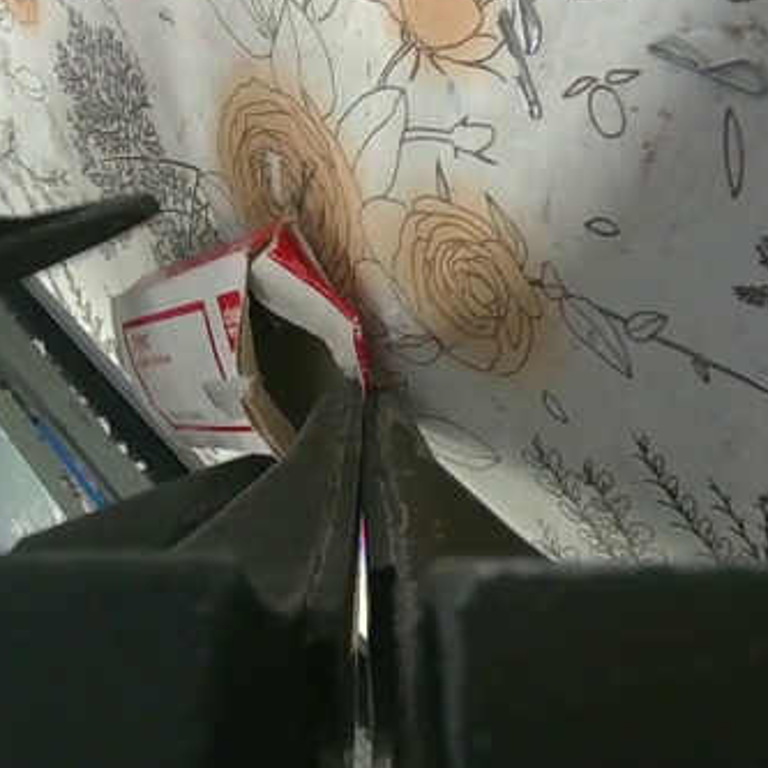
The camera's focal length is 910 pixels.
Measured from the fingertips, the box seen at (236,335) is 2.4 centimetres away.
